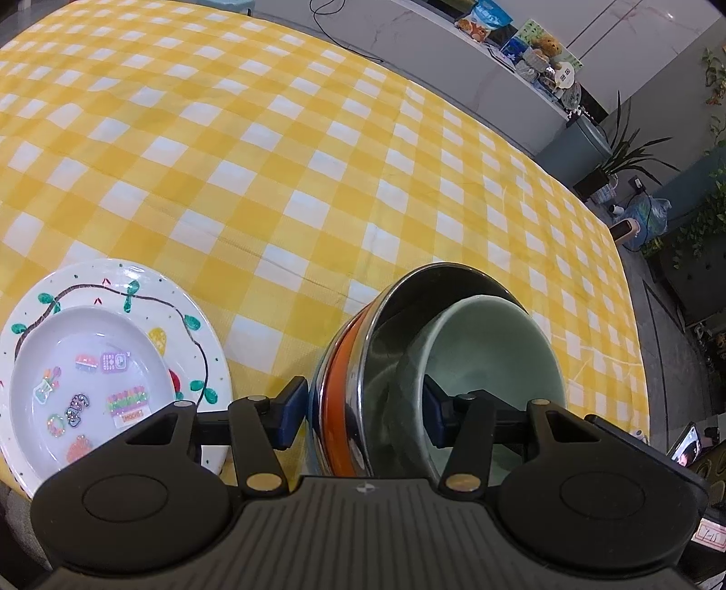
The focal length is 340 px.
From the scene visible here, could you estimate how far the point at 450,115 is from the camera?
405mm

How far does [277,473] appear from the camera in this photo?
0.062 m

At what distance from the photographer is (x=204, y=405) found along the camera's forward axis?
144 millimetres

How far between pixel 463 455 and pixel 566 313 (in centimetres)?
34.5

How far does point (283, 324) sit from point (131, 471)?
14.6 cm

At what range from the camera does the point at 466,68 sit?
3.915 feet

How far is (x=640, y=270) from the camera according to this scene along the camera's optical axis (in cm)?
173.5

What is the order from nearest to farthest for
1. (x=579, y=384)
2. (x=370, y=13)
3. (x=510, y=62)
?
(x=579, y=384) → (x=370, y=13) → (x=510, y=62)

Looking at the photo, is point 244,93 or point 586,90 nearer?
point 244,93

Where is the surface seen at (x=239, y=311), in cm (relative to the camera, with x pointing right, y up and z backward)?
(-7.2, -0.6, -18.8)

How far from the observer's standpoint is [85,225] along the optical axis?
0.521 feet

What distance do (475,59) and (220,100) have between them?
140.6 cm

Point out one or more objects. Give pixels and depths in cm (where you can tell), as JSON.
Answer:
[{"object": "steel bowl", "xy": [436, 282], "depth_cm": 15.7}, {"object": "leaf-painted plate", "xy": [200, 327], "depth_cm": 15.6}, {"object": "yellow checked tablecloth", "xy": [318, 159], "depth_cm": 26.2}, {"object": "smaller white sticker plate", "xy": [91, 363], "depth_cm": 12.5}, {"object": "pale green bowl", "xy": [495, 345], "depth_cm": 15.9}, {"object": "orange bowl", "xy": [340, 363]}]

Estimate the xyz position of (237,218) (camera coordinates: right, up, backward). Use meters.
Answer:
(-0.084, 0.056, -0.210)

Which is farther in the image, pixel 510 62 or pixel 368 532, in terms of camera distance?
pixel 510 62

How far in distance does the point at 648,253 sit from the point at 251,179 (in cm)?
283.1

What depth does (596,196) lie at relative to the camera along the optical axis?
1641 millimetres

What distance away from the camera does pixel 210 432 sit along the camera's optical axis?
0.281ft
